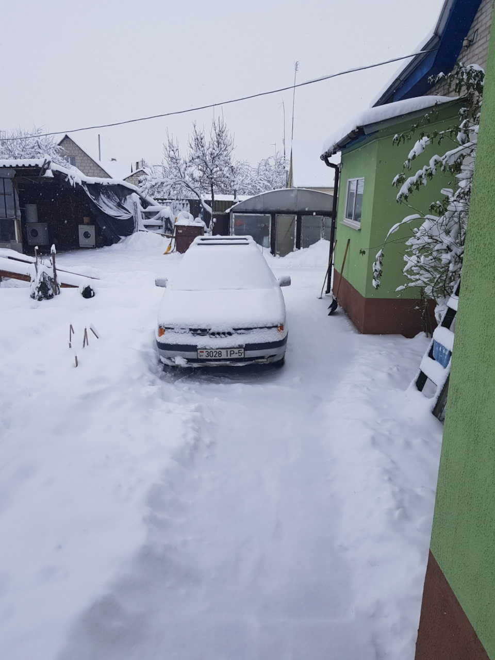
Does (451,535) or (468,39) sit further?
(468,39)

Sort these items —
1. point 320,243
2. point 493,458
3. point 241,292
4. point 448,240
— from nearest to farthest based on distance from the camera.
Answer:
point 493,458
point 448,240
point 241,292
point 320,243

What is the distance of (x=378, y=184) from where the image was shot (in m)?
6.61

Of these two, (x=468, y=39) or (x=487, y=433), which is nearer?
(x=487, y=433)

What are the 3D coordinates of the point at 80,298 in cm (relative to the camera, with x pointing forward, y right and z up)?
(920, -345, 66)

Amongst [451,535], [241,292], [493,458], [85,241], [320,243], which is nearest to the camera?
[493,458]

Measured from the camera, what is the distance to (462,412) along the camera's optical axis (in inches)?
63.7

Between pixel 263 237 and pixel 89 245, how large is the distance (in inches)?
350

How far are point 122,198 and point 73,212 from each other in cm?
242

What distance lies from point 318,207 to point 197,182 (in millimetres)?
12453

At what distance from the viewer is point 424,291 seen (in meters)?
6.01

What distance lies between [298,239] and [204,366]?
13125 mm

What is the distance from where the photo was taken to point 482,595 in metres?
1.42

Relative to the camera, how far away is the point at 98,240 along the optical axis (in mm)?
21469

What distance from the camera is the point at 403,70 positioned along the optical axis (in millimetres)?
7531

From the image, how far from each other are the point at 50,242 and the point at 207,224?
8.03 meters

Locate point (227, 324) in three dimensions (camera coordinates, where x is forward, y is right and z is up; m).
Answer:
(5.28, -0.24, 0.07)

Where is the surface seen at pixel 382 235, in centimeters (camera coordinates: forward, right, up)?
(680, 206, 145)

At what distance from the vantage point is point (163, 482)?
3.36 metres

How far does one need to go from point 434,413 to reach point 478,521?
306cm

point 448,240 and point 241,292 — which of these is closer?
point 448,240

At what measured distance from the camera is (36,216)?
20.0m

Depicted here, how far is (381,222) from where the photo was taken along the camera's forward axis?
6.77 m
